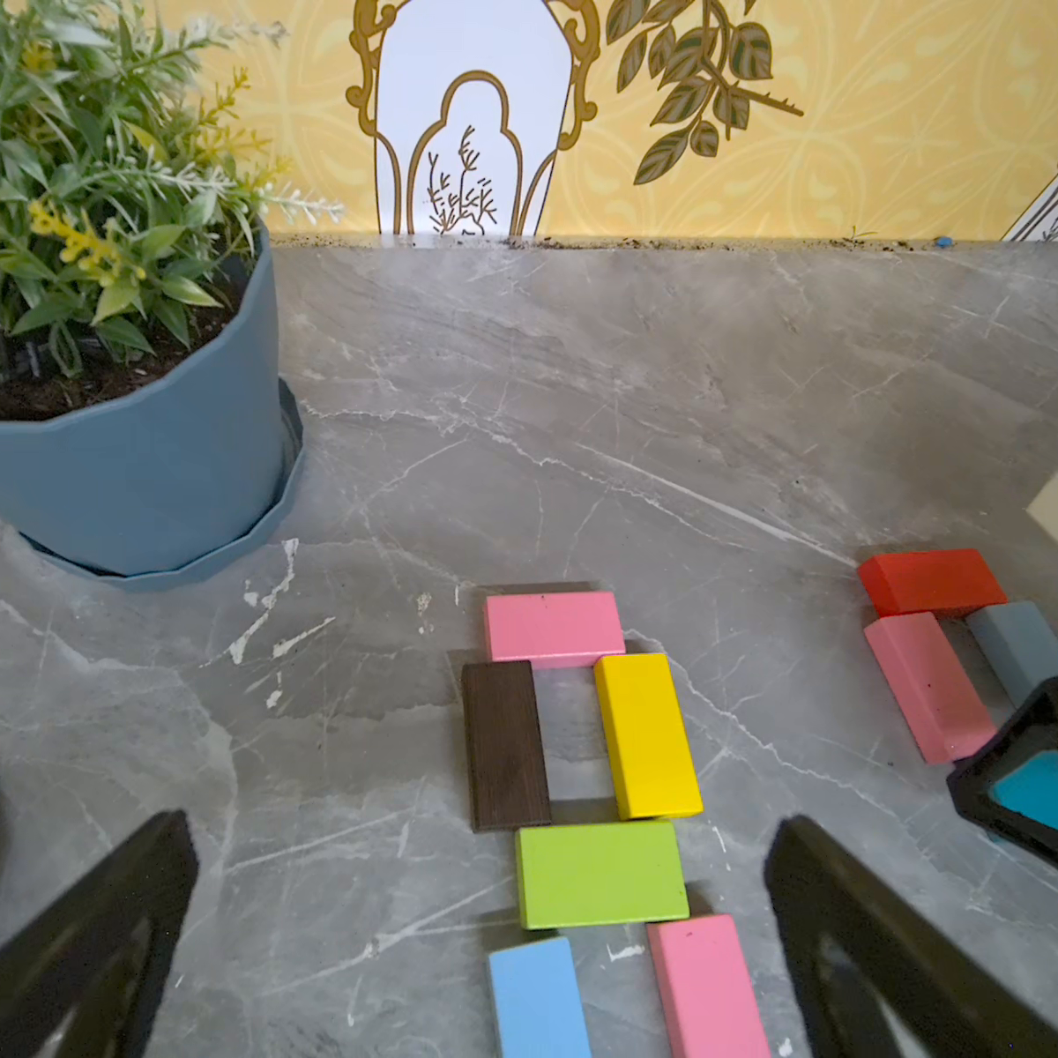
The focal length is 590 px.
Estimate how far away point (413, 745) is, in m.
0.24
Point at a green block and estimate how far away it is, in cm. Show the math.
Pixel: (602, 872)
Opposite edges: (518, 879), (681, 868)
Size in pixels = sqrt((681 - 518)^2 + (879 - 868)^2) = 163 px
Real size ≈ 6.0 cm
Distance from the camera = focal length * real size / size in pixels = 590 * 6.0 / 163 = 21.7 cm
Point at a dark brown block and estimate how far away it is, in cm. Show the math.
Pixel: (502, 729)
Opposite edges: (467, 748), (540, 742)
Size in pixels = sqrt((540 - 467)^2 + (748 - 742)^2) = 73 px
Real size ≈ 2.9 cm
Distance from the camera = focal length * real size / size in pixels = 590 * 2.9 / 73 = 23.4 cm
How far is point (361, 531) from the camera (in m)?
0.29
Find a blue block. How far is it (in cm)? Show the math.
Pixel: (538, 1001)
Opposite edges: (496, 1012), (579, 996)
Size in pixels = sqrt((579 - 496)^2 + (1012 - 996)^2) = 85 px
Real size ≈ 2.8 cm
Distance from the camera = focal length * real size / size in pixels = 590 * 2.8 / 85 = 19.4 cm
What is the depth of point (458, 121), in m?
0.39
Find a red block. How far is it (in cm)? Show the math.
Pixel: (920, 582)
Opposite edges: (866, 589), (996, 581)
Size in pixels = sqrt((996 - 866)^2 + (589 - 581)^2) = 130 px
Real size ≈ 6.5 cm
Distance from the camera = focal length * real size / size in pixels = 590 * 6.5 / 130 = 29.5 cm
